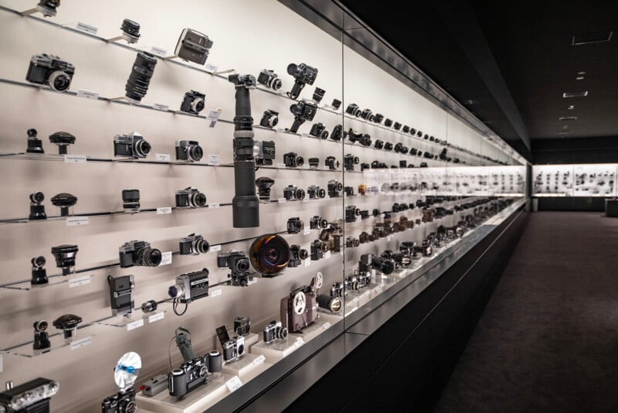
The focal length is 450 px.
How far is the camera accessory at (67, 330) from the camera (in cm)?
177.3
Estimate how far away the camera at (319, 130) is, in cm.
344.3
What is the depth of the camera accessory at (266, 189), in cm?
281.2
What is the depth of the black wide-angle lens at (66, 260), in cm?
175.2
